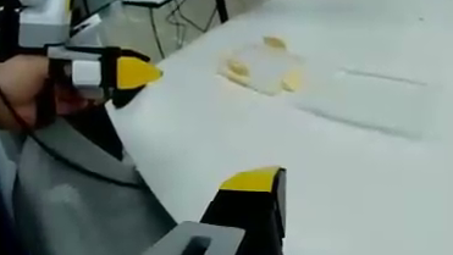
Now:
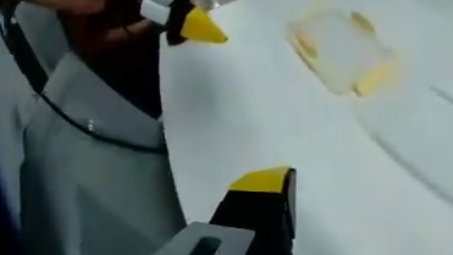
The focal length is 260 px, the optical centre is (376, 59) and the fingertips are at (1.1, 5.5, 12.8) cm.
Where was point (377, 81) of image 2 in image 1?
[302, 78]
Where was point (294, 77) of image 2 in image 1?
[233, 95]
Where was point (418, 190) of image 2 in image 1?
[362, 135]
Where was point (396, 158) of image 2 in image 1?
[337, 119]
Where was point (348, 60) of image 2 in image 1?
[273, 71]
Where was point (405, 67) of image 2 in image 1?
[321, 63]
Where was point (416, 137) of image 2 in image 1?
[348, 103]
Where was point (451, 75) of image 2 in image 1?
[358, 59]
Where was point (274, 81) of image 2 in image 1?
[218, 102]
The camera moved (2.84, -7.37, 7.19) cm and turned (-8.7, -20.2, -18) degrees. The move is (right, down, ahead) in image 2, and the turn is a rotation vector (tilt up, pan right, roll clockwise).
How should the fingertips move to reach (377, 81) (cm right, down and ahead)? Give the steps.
Match in image 1: (302, 78)
Lens distortion: small
Without the rotation = (302, 78) rotated by (8.7, 20.2, 18) degrees = (398, 30)
Parallax in y = 30 - 81 = -51 px
Pixels from centre = 30 - 59 = -29 px
Depth = (focal length · move down - pixels from centre · move ahead) / parallax = (260 · (-7.37) - (-29) · 7.19) / (-51) = (-1916.2 - (-208.51)) / (-51) = -1707.69 / (-51) = 33.5 cm
Right of the camera = (x - centre x) · depth / focal length = (377 - 376) · 33.5 / 260 = 0.1 cm
Down from the camera = (y - centre y) · depth / focal length = (81 - 59) · 33.5 / 260 = 2.8 cm
Offset = (right, down, depth) - fingertips = (0.1, 2.8, 33.5) - (1.1, 5.5, 12.8) = (-1.0, -2.7, 20.7) cm
Between the fingers? no
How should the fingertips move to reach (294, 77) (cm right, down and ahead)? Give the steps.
Match in image 1: (233, 95)
Lens distortion: large, but it mostly cancels out here
Without the rotation = (233, 95) rotated by (8.7, 20.2, 18) degrees = (338, 26)
Parallax in y = 26 - 77 = -51 px
Pixels from centre = 26 - 59 = -33 px
Depth = (focal length · move down - pixels from centre · move ahead) / parallax = (260 · (-7.37) - (-33) · 7.19) / (-51) = (-1916.2 - (-237.27)) / (-51) = -1678.93 / (-51) = 32.9 cm
Right of the camera ≈ -10.7 cm
Down from the camera ≈ 2.4 cm
Offset = (right, down, depth) - fingertips = (-10.7, 2.4, 32.9) - (1.1, 5.5, 12.8) = (-11.8, -3.1, 20.1) cm
Between the fingers? no
